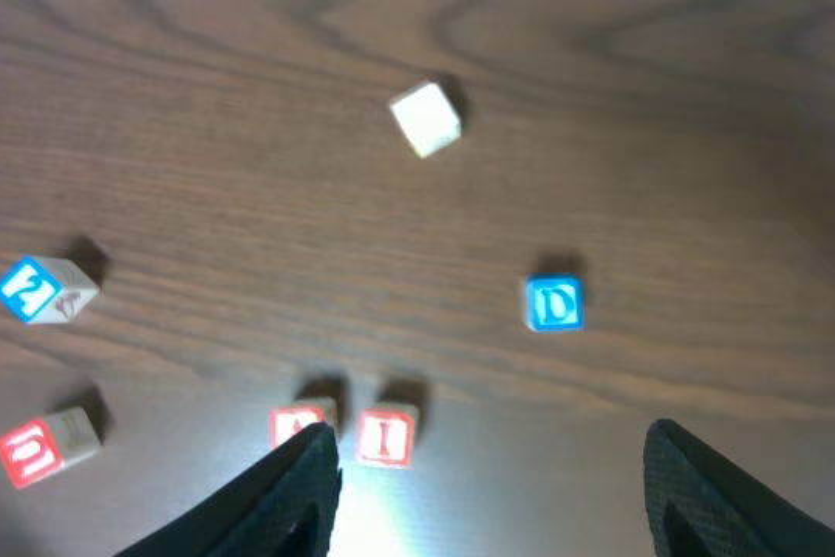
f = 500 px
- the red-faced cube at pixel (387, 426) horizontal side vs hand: left
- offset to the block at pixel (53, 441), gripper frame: 0.25 m to the left / 0.14 m down / 0.15 m forward
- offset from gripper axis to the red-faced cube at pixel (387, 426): 0.06 m to the left / 0.13 m down
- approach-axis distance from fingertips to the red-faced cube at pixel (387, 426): 0.16 m
